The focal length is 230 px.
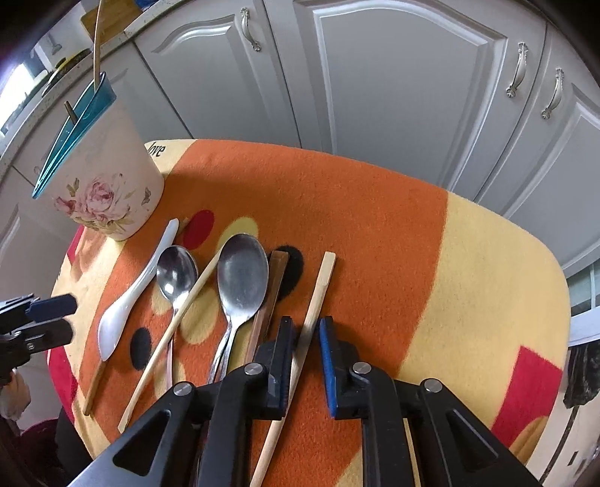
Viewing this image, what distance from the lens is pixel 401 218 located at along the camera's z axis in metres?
0.14

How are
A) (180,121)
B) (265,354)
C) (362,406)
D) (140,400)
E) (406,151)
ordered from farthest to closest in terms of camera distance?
(180,121)
(406,151)
(140,400)
(265,354)
(362,406)

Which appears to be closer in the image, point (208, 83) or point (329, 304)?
point (329, 304)

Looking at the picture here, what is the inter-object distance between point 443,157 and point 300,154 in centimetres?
35.6

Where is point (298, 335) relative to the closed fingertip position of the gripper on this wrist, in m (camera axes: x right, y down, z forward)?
(-0.003, 0.003, -0.003)

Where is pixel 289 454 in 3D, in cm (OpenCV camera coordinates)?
(-0.7, 10.9, 10.0)

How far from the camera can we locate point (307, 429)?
106 millimetres

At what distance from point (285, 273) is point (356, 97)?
0.39 meters

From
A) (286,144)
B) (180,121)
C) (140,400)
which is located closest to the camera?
(140,400)

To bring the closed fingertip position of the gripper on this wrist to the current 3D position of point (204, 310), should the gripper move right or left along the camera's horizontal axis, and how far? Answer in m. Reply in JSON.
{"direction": "left", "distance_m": 0.066}

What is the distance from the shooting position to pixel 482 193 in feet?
1.21

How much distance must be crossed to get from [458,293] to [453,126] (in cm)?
35.2

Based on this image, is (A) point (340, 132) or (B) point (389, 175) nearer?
(B) point (389, 175)

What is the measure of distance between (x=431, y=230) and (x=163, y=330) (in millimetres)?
200

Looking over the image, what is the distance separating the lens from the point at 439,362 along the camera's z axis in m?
0.11

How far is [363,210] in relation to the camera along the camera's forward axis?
0.15 metres

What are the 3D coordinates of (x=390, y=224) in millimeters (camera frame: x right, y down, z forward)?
(57, -27, 141)

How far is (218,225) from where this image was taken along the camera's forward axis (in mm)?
166

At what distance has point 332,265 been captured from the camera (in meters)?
0.14

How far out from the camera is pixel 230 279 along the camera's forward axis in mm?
130

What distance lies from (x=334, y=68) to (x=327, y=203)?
33.7cm

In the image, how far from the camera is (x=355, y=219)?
0.482 ft

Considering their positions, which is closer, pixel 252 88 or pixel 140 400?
pixel 140 400

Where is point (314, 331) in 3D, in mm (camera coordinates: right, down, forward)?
(7, 37, 126)

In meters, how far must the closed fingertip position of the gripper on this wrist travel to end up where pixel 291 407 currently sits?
0.05

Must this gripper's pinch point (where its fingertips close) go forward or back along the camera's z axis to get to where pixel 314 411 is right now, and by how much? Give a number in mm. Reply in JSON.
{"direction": "back", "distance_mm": 20}

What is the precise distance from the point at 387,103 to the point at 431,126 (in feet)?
0.29
